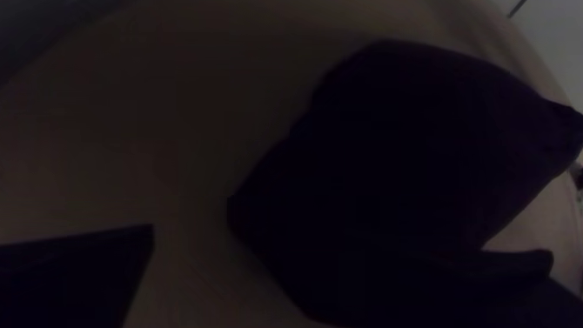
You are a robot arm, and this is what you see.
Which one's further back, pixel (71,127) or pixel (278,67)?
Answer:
Pixel (278,67).
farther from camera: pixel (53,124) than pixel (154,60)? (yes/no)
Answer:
No.
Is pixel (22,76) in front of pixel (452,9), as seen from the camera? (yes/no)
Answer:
Yes.
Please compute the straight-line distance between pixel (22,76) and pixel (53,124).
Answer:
79 mm.
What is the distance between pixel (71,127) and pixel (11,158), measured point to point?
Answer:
65 mm.
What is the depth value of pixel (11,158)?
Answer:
168 mm.
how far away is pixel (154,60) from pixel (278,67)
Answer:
112 mm.
